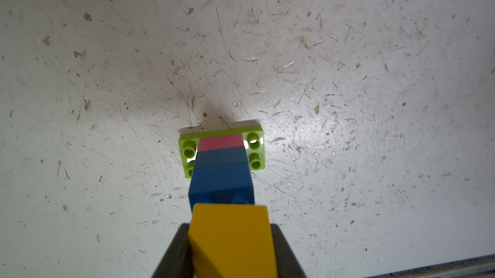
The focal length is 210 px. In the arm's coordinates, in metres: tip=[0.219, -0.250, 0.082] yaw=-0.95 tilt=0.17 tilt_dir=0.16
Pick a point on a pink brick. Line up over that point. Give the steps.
Pink brick: at (220, 142)
Spot straight below the gripper: (222, 156)
Gap right in the image ≈ -0.002 m
Gap up in the image ≈ 0.020 m
Image right, in the arm's axes = (cos(yaw), sin(yaw)) = (cos(-0.95), sin(-0.95)) = (0.582, -0.813)
Image up, in the arm's axes = (-sin(yaw), cos(yaw)) = (0.813, 0.582)
Move = gap right × image right + gap up × image up = -0.002 × (0.582, -0.813) + 0.020 × (0.813, 0.582) = (0.015, 0.013) m
Target = tip + move = (0.219, -0.250) + (0.015, 0.013) = (0.234, -0.237) m
Distance to move = √(0.015² + 0.013²) = 0.01985 m
Lined up before the move (within 0.02 m)? 0.01985 < 0.02, so yes
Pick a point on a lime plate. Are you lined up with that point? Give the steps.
Lime plate: at (255, 139)
Spot straight below the gripper: (222, 156)
Gap right in the image ≈ 0.024 m
Gap up in the image ≈ 0.018 m
Image right, in the arm's axes = (cos(yaw), sin(yaw)) = (cos(-0.95), sin(-0.95)) = (0.582, -0.813)
Image up, in the arm's axes = (-sin(yaw), cos(yaw)) = (0.813, 0.582)
Move = gap right × image right + gap up × image up = 0.024 × (0.582, -0.813) + 0.018 × (0.813, 0.582) = (0.029, -0.009) m
Target = tip + move = (0.219, -0.250) + (0.029, -0.009) = (0.248, -0.259) m
Distance to move = √(0.029² + (-0.009)²) = 0.030 m
Lined up (within 0.02 m)? 0.030 ≥ 0.02, so no
